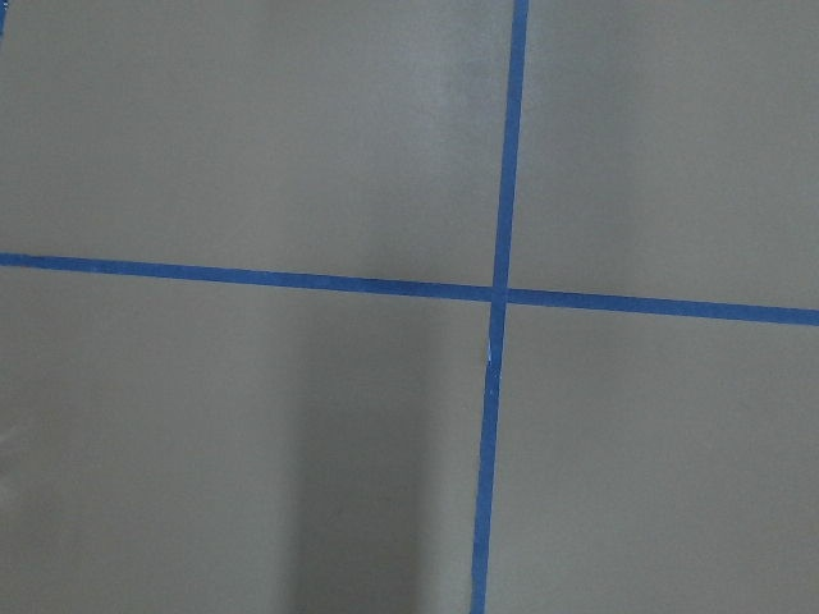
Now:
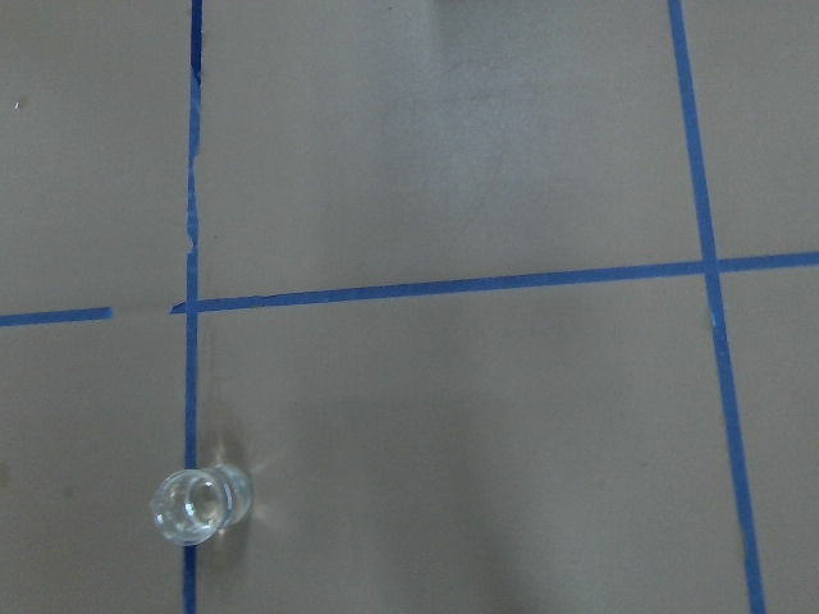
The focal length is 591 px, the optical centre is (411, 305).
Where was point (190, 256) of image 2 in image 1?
out of view
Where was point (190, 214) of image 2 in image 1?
out of view
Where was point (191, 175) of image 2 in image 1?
out of view
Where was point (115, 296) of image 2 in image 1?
out of view
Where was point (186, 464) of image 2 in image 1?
out of view
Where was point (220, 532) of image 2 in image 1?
out of view
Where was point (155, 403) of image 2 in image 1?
out of view
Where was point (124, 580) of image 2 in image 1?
out of view
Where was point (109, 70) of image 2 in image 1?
out of view
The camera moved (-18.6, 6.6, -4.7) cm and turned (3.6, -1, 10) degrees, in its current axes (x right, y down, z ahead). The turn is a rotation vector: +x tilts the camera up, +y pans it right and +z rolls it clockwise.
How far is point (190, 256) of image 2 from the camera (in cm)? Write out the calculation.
Match in image 1: out of view, so can't triangulate
Depth by eye ≈ 50.2 cm
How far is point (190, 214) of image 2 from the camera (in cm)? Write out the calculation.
Match in image 1: out of view, so can't triangulate
Depth by eye ≈ 50.8 cm
